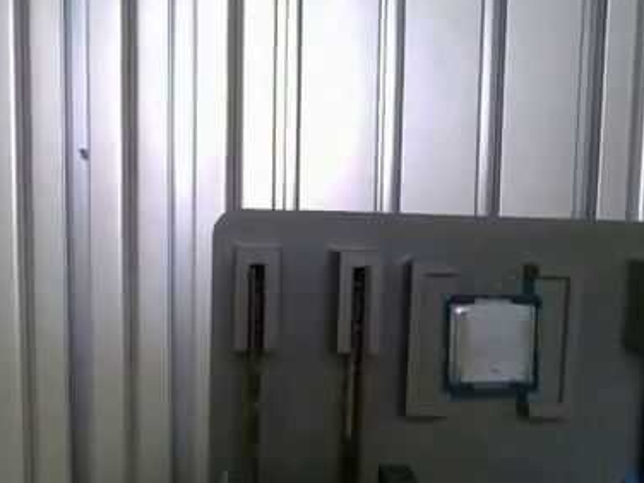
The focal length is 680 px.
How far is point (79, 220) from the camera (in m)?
0.258
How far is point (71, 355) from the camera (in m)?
0.262
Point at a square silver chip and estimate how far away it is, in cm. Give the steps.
Position in the image: (492, 331)
Endpoints: (447, 342), (535, 342)
Apparent size = 535 - 447 = 88 px
True size ~ 3.3 cm
Distance from the camera = focal length * true size / apparent size = 680 * 3.3 / 88 = 25.5 cm
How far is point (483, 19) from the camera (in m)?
0.256
